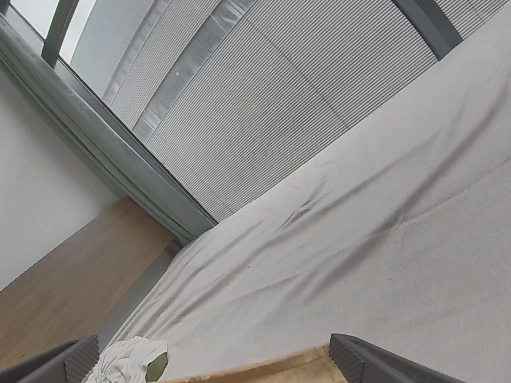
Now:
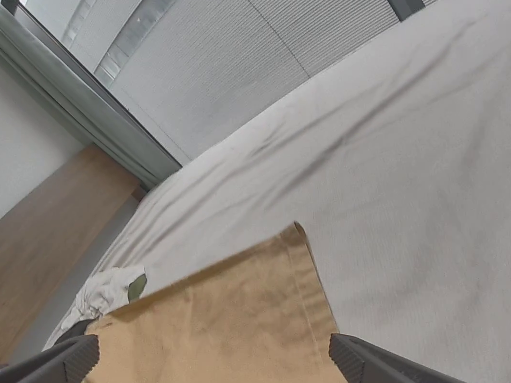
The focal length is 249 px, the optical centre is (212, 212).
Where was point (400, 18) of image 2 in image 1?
[438, 56]
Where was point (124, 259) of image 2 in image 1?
[148, 327]
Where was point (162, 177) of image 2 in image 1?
[196, 234]
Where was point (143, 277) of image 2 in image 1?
[164, 357]
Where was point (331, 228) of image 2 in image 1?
[392, 348]
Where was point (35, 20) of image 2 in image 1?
[74, 74]
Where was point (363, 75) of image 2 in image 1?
[411, 125]
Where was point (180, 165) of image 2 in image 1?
[216, 221]
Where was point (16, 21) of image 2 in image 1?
[55, 74]
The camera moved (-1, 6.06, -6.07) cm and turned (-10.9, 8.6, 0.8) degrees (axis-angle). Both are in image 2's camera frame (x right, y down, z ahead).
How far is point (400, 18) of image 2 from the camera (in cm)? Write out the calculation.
Same point in image 1: (438, 56)
Lens distortion: too large to triangulate
Depth: about 67.2 cm
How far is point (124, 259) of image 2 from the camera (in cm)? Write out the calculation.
Same point in image 1: (148, 327)
Lens distortion: too large to triangulate
Depth: about 81.7 cm
